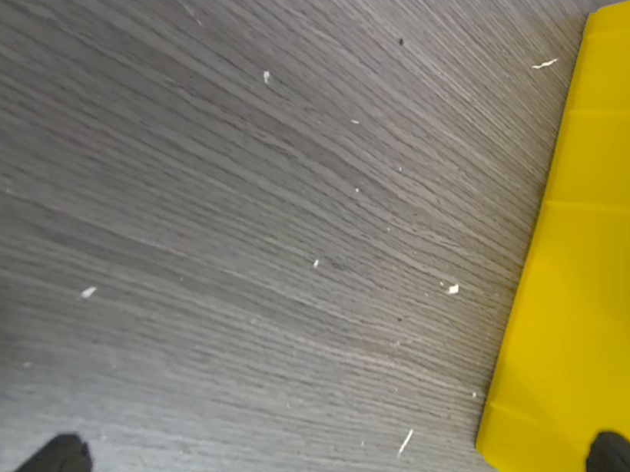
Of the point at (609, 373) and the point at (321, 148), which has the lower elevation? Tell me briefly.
The one that's lower is the point at (321, 148).
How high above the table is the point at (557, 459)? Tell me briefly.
Relative to the table, the height of the point at (557, 459) is 3.9 cm.
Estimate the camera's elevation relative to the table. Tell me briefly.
The camera is 13.1 cm above the table.
